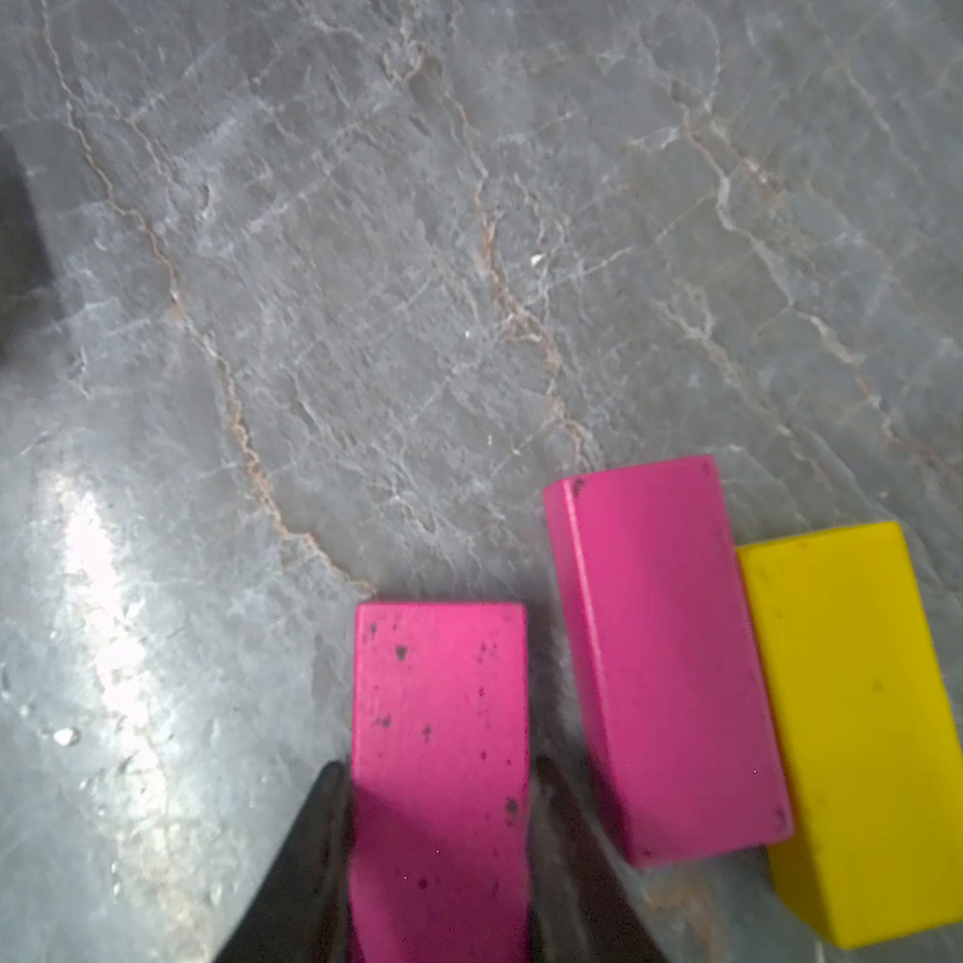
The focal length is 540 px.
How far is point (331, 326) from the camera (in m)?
0.111
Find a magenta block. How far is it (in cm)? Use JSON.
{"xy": [438, 730], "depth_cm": 8.7}
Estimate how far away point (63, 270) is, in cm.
11.0
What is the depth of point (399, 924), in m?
0.083
